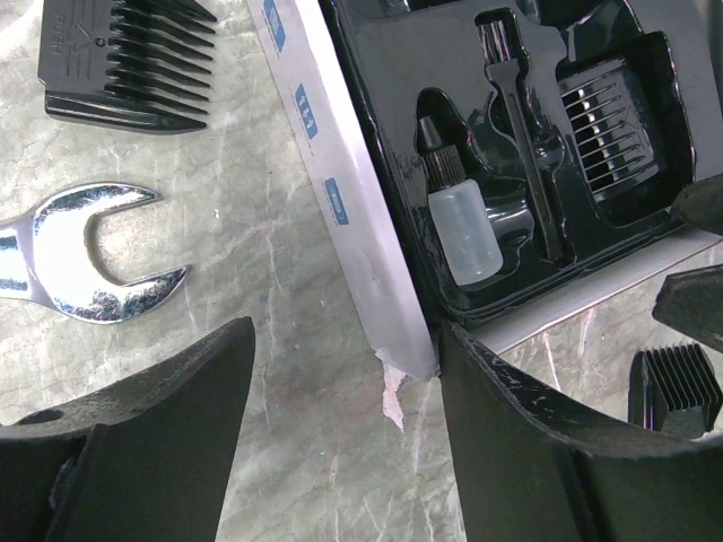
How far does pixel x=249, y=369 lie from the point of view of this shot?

5.7 inches

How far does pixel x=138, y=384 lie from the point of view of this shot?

3.6 inches

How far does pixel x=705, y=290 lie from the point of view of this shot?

4.5 inches

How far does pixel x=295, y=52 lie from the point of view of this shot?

5.7 inches

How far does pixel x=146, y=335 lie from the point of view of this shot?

6.9 inches

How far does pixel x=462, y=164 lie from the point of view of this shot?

6.0 inches

